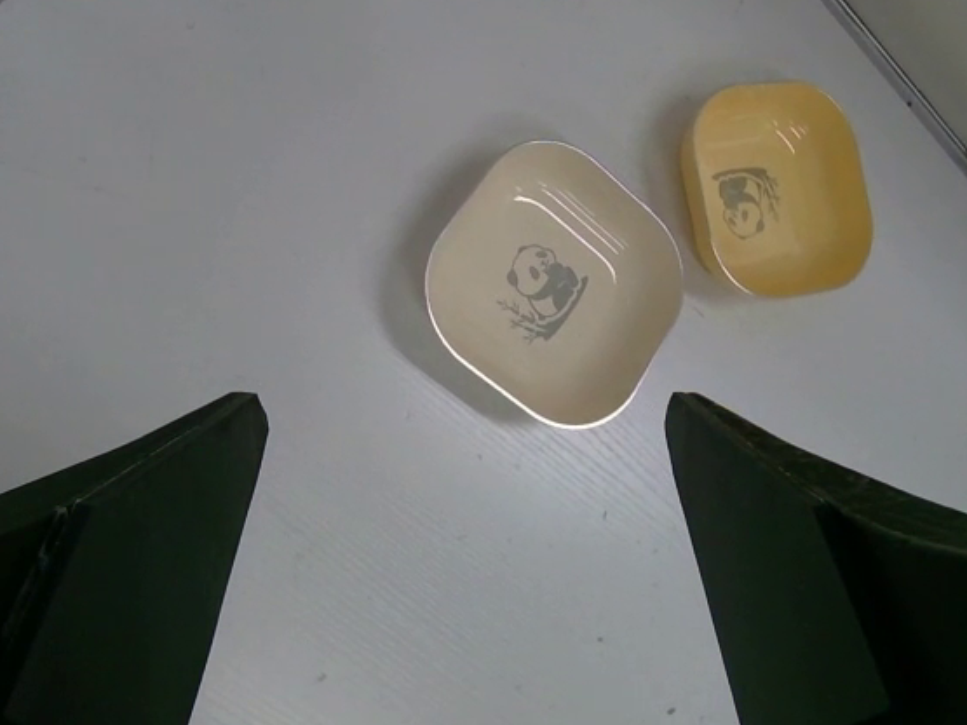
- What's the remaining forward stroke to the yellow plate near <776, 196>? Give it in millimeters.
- 293 mm
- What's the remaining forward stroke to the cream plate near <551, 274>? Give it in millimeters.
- 202 mm
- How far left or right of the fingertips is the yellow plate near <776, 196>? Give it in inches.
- 8.2 in right
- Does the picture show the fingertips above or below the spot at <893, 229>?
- below
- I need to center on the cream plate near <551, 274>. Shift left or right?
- right
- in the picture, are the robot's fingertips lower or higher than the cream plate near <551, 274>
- lower
